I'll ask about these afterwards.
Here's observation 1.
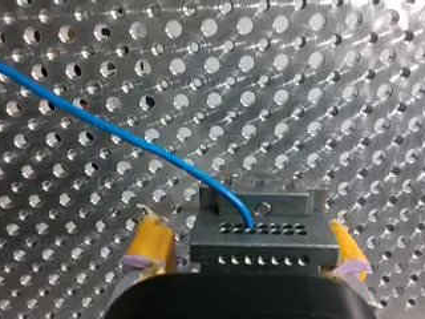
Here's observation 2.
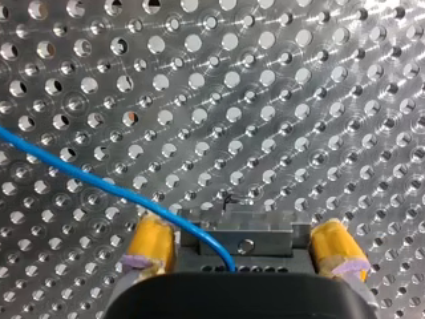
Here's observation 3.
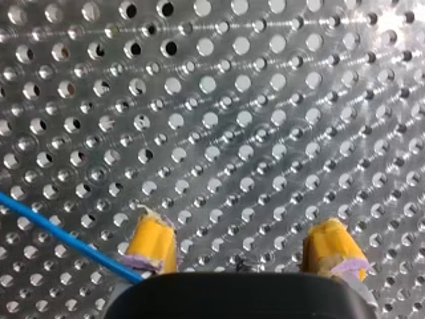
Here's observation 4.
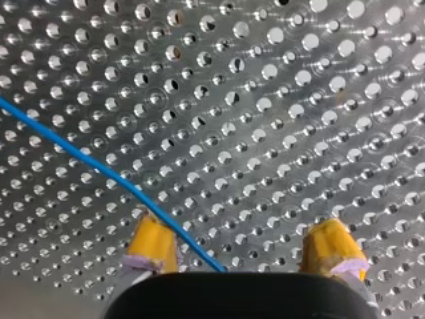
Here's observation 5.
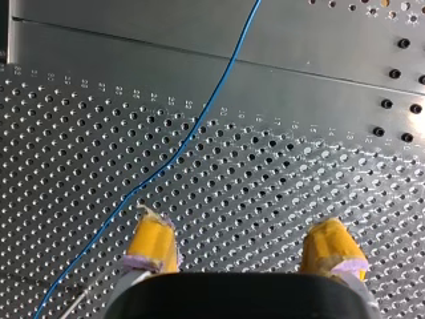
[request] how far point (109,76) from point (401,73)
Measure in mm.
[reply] About 310 mm.
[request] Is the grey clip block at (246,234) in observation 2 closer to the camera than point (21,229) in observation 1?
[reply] Yes.
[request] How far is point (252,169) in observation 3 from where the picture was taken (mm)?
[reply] About 239 mm.
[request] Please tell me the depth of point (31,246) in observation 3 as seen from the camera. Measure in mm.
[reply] About 262 mm.
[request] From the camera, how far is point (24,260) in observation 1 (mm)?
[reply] About 282 mm.
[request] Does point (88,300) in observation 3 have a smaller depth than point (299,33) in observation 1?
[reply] No.
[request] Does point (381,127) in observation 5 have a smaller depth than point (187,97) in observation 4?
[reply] No.
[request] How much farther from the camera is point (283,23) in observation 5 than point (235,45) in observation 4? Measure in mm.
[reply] 174 mm.
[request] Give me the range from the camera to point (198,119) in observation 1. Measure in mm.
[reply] About 244 mm.
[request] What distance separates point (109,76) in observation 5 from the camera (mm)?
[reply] About 454 mm.
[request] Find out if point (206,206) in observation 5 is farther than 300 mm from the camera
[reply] Yes.
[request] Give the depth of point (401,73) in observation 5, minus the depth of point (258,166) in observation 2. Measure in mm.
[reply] 158 mm.
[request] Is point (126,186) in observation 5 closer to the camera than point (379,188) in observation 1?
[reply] No.
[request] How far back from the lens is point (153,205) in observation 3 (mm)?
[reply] About 249 mm.
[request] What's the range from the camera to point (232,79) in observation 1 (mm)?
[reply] About 236 mm.
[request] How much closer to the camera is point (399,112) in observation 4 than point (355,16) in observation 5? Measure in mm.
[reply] 172 mm.
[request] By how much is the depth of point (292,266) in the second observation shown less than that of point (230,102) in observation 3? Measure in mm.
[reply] 116 mm.
